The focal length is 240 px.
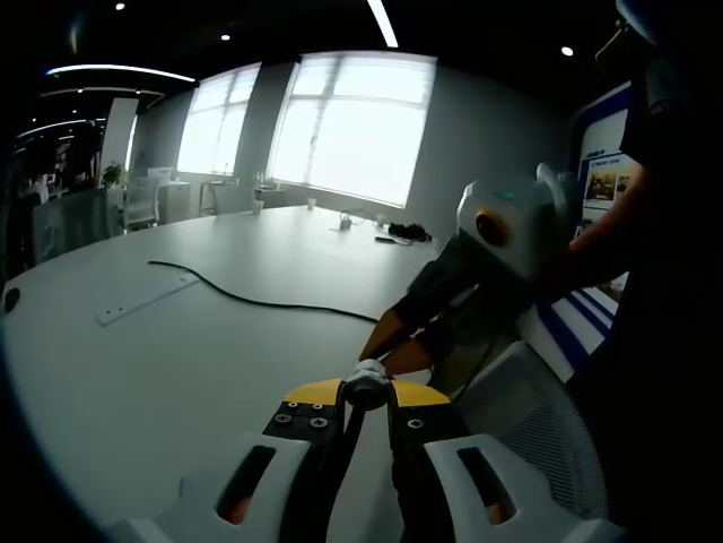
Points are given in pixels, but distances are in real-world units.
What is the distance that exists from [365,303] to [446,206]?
1896mm

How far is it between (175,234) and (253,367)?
0.778 meters

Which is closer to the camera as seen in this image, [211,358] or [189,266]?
[211,358]

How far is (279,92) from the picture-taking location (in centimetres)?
241.7

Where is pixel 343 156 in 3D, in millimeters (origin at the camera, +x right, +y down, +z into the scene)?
(-237, -1323, 2461)

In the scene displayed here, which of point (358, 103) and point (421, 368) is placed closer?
point (421, 368)

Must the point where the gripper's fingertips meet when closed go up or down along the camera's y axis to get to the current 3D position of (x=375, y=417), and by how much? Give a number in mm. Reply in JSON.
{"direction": "down", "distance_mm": 142}

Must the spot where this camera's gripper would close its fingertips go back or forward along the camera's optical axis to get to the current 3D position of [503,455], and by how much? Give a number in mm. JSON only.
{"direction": "back", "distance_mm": 70}

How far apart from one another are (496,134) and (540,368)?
93.92 inches

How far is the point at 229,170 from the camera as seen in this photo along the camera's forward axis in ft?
9.802

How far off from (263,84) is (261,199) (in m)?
1.907

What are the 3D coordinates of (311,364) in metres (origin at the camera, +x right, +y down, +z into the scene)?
(-0.088, 0.148, 0.365)

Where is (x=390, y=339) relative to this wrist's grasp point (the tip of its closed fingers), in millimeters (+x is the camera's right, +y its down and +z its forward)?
(16, -8, 61)

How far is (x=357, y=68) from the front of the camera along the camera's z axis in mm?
2069

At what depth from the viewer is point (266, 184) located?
2812mm

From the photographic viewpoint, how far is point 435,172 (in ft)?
6.926

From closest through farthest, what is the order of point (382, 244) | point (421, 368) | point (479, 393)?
point (421, 368), point (479, 393), point (382, 244)

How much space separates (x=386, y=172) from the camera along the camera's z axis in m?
2.358

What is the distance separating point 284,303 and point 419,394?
0.472m

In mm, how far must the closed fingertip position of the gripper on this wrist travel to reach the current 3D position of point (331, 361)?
290

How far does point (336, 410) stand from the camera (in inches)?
3.25

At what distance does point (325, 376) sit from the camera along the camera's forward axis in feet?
1.150

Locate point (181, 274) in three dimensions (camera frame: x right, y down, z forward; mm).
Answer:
(-486, 0, 496)

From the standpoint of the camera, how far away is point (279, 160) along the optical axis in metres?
2.725

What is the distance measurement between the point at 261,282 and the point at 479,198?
1.863 ft

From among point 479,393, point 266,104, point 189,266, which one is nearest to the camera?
point 479,393
